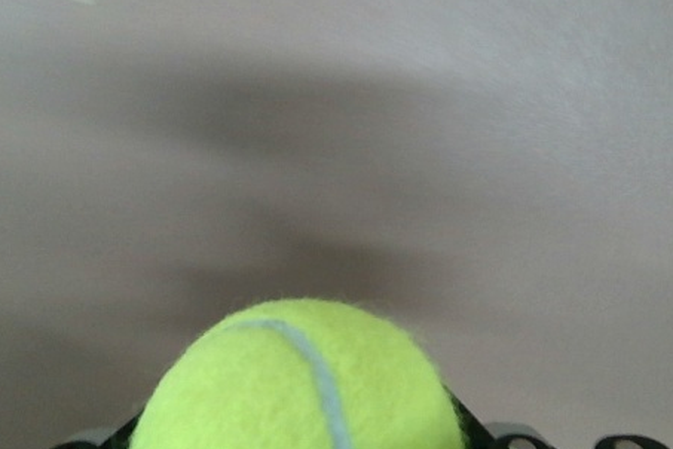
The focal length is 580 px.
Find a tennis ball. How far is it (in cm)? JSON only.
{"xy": [305, 417], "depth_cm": 9.7}
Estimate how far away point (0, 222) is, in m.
0.266
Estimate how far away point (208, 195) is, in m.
0.259
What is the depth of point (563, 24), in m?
0.238
